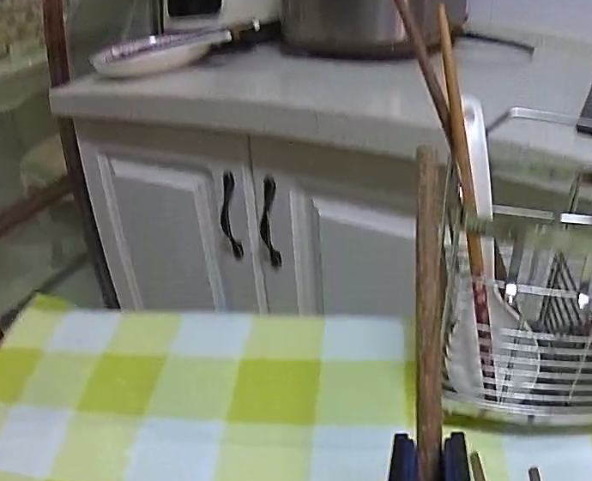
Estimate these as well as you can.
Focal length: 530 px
Distance of the spot at pixel [401, 367] from the lens? Roughly is fine.
Close to 14 in.

Tell me the distance from the viewpoint to the spot at pixel [465, 33]. Roughly is fine.
Roughly 36 in from the viewpoint.

Seen from the camera, which is farther off, the spot at pixel [395, 333] or the spot at pixel [170, 61]?
The spot at pixel [170, 61] is farther.

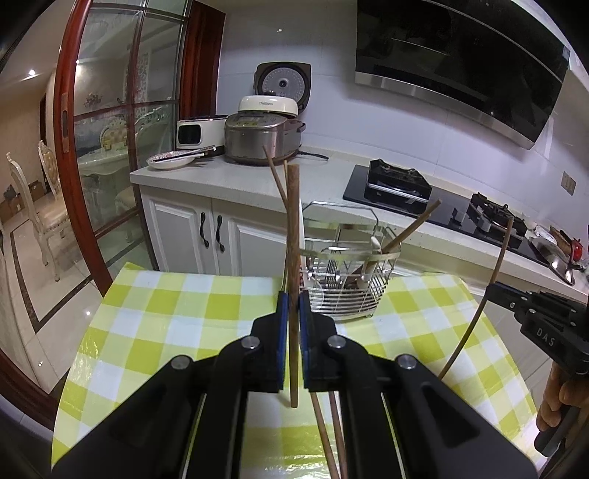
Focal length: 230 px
Distance of the spot at pixel [341, 177] from the lens? Roughly is fine.
Close to 28 in.

Tell me the distance from the viewpoint to the spot at pixel [352, 197]. Roughly is fine.
Roughly 22 in from the viewpoint.

Seen from the camera, which is farther off, the spot at pixel [449, 316] or the spot at pixel [124, 340]?
The spot at pixel [449, 316] is farther.

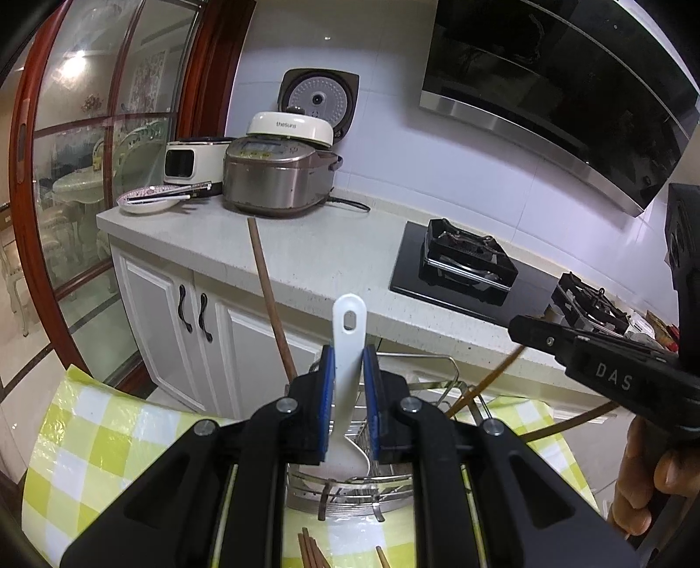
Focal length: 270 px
Distance of the spot at pixel [285, 106] from the lens? Roughly is fine.
Close to 29 in.

Tell me the distance from the viewpoint to the spot at pixel [226, 393]. Roughly is fine.
Roughly 26 in from the viewpoint.

Seen from the camera, which is farther off, the spot at pixel [246, 78] or the spot at pixel [407, 377]?
The spot at pixel [246, 78] is farther.

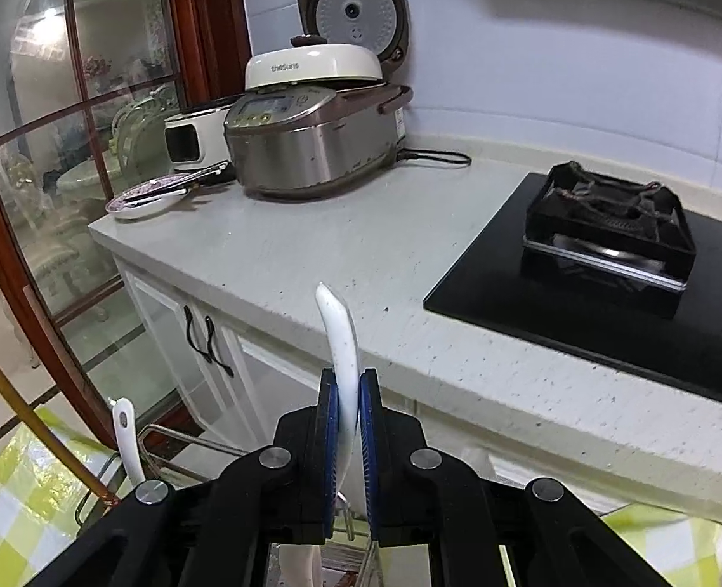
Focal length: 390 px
Distance of the spot at pixel [214, 330] from the lens? Roughly is fine.
Close to 23 in.

Tell me the distance from the viewpoint to the spot at pixel [441, 110]. Roughly is fine.
Roughly 30 in from the viewpoint.

Seen from the camera, which is farther off, the spot at pixel [395, 241] or the spot at pixel [554, 424]?
The spot at pixel [395, 241] is farther.

